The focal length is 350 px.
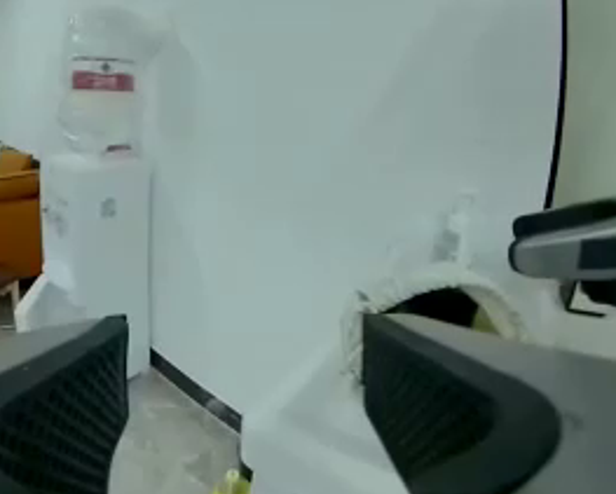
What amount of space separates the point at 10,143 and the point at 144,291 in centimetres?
213.5

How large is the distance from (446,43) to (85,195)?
1017 millimetres

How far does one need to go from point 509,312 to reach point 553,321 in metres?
0.271

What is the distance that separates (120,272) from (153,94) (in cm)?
61.9

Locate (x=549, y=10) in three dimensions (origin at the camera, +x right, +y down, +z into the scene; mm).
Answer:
(434, -370, 468)

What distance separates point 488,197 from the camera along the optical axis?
62.2 cm

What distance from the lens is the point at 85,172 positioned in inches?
35.47

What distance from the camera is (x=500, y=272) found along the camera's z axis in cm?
64.0

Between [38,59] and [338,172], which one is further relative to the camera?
[38,59]

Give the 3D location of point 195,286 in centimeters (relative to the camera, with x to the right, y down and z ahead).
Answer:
(-35.5, 13.7, 112.5)

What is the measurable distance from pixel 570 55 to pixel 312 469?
834mm

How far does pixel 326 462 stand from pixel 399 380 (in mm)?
218

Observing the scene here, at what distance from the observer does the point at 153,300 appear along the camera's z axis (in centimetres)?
128.4

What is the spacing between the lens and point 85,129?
90.7 centimetres

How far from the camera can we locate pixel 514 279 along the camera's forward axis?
2.024ft

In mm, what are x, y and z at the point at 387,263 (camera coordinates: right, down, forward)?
(159, 35, 727)

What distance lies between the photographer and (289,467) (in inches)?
10.87

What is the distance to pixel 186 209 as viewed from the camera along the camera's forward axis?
41.69 inches

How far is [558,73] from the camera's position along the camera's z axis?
1.638ft

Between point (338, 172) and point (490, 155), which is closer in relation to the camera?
point (490, 155)

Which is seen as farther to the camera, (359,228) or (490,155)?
(359,228)

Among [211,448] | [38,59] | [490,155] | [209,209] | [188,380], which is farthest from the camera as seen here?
[38,59]

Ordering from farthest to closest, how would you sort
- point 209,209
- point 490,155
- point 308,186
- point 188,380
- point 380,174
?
point 188,380, point 209,209, point 308,186, point 380,174, point 490,155
